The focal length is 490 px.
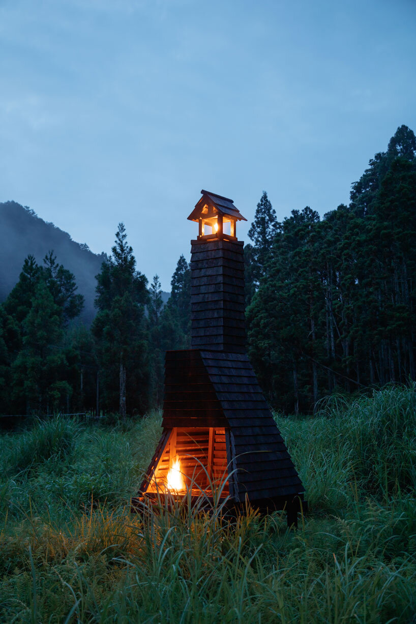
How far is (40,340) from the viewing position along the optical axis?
2066 centimetres

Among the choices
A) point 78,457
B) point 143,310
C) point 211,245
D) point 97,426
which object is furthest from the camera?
point 143,310

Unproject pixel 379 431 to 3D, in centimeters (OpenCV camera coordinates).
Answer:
(293, 204, 837)

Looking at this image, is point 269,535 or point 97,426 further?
point 97,426

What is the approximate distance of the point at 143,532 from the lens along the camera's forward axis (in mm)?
4199

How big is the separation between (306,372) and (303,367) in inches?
20.3

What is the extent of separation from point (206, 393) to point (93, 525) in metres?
2.01

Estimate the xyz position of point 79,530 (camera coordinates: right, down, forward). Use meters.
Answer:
(-1.32, 2.23, 4.99)

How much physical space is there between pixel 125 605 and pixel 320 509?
15.2 ft

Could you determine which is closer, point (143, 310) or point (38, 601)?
point (38, 601)

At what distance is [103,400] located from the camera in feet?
86.2

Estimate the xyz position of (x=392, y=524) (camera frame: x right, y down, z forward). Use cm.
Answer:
(177, 203, 468)

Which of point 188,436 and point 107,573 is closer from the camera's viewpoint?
point 107,573

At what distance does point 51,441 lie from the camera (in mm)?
9875

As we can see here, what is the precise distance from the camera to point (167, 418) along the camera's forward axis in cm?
639

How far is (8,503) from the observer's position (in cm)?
751

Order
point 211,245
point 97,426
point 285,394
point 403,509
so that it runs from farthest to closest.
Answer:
point 285,394, point 97,426, point 211,245, point 403,509

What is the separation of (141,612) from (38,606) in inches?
34.8

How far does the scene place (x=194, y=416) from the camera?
20.1 feet

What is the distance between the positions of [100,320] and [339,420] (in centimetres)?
2047

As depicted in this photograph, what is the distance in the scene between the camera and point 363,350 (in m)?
21.8

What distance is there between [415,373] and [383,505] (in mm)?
14251

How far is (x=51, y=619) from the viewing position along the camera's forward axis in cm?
323
